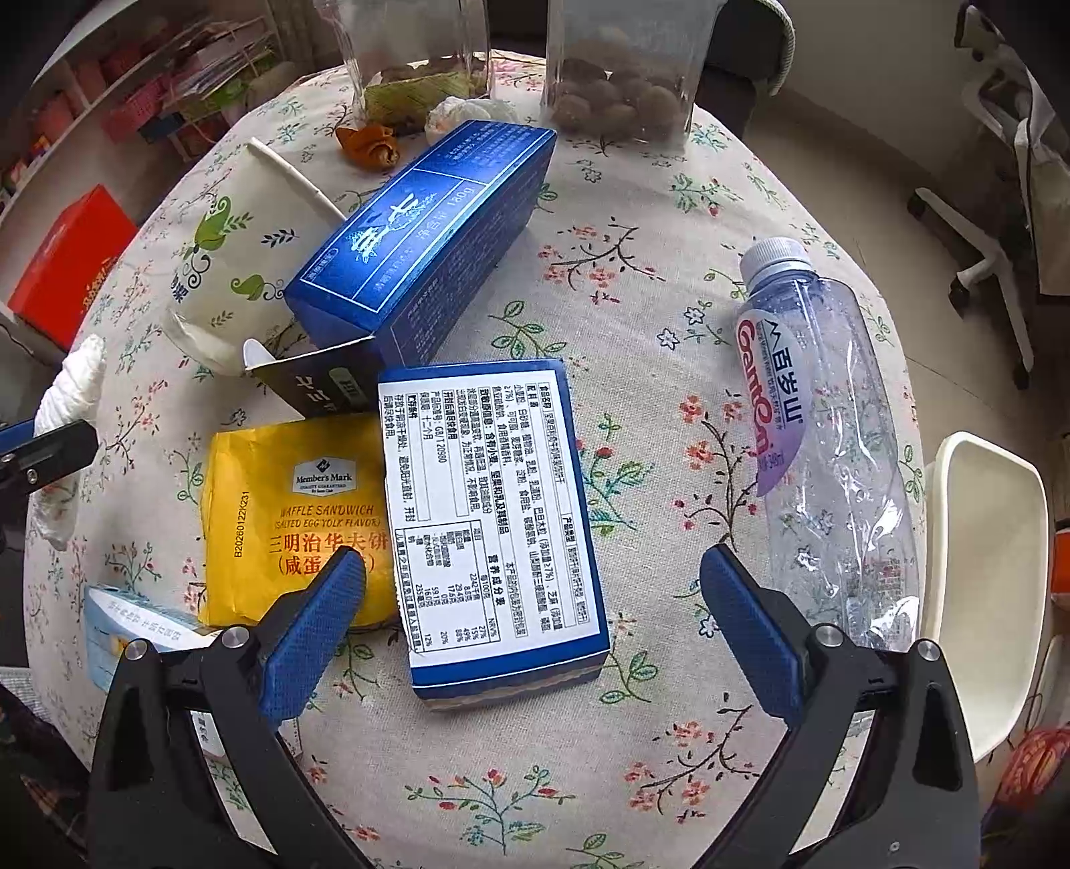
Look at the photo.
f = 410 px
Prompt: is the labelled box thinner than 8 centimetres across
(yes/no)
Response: yes

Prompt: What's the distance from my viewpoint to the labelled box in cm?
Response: Roughly 10.8 centimetres.

